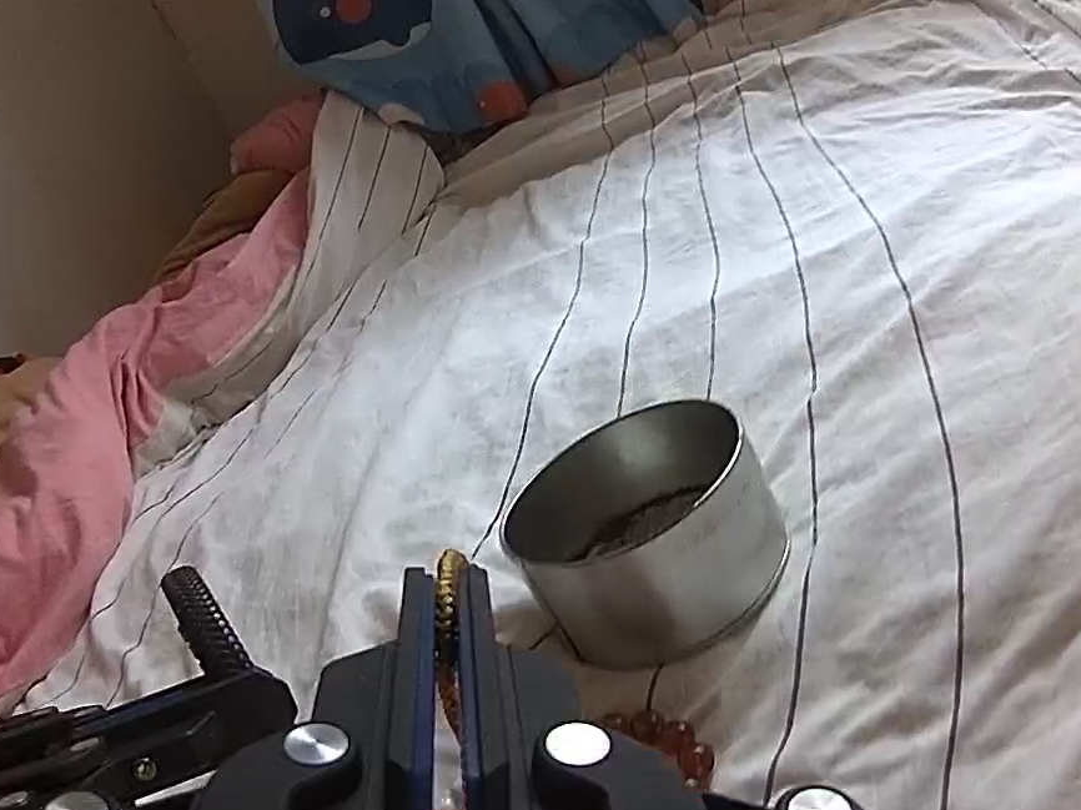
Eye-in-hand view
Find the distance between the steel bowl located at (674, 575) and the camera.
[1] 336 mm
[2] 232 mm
[2]
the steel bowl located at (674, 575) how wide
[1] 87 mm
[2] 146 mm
[1]
